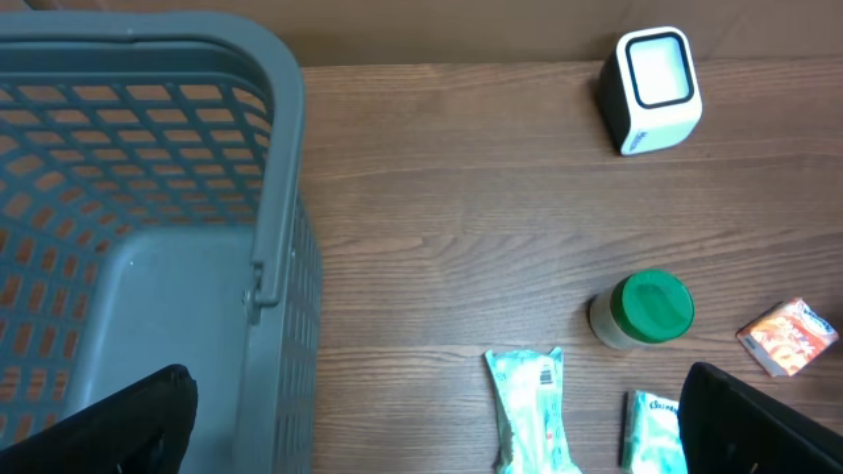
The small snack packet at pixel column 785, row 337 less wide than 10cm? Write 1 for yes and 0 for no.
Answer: 1
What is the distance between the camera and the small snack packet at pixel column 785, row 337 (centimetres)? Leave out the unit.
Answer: 43.4
